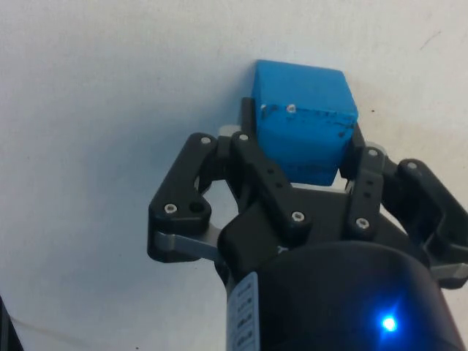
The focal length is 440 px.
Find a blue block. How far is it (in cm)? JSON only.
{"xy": [306, 111], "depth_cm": 20.7}
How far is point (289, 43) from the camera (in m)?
0.25
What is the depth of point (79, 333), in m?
0.44
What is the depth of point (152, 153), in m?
0.30
